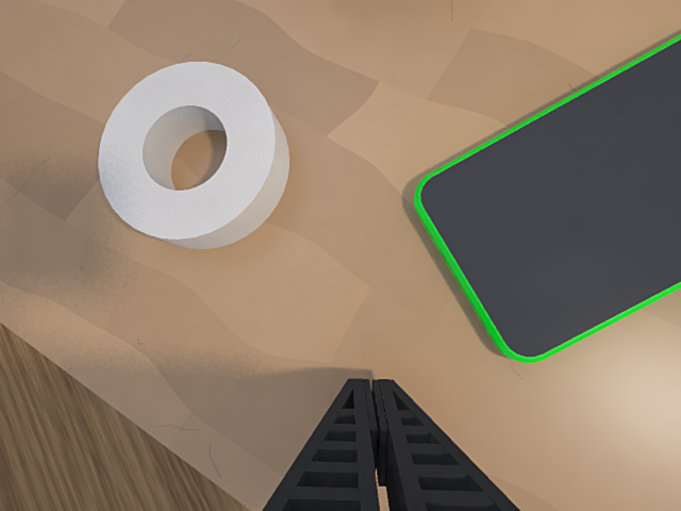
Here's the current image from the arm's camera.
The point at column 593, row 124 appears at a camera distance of 13.8 cm.
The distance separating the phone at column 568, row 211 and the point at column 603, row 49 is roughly 6.6 cm.
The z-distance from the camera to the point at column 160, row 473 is 14.8 cm.
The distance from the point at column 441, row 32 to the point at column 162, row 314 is 15.3 cm.
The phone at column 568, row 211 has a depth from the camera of 13.5 cm.
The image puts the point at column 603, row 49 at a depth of 15.0 cm.
